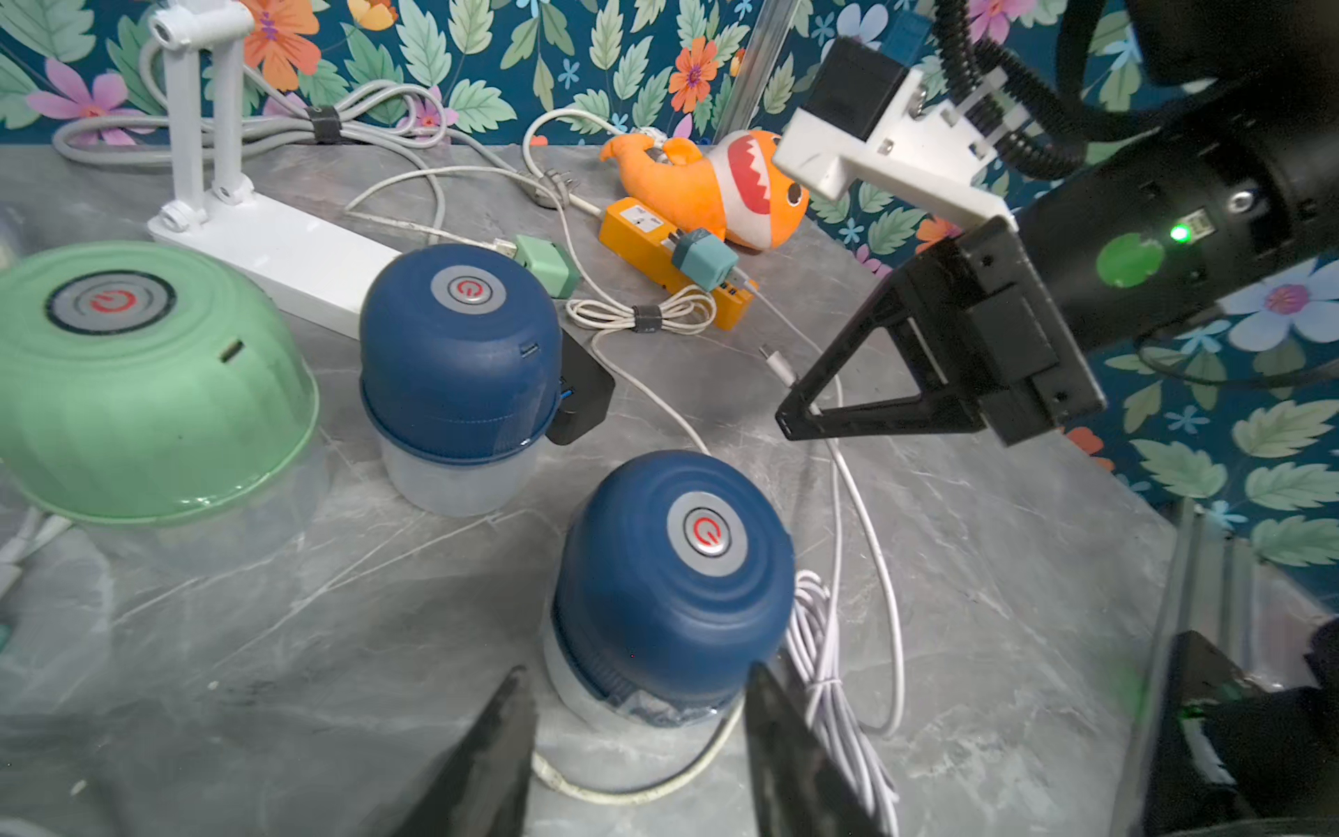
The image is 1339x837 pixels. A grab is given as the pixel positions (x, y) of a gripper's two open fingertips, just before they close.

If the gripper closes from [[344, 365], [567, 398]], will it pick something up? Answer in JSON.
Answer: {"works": true}

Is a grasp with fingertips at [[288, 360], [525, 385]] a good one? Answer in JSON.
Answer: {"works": false, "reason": "finger_hits_object"}

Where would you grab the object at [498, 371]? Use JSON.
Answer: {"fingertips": [[347, 353], [565, 368]]}

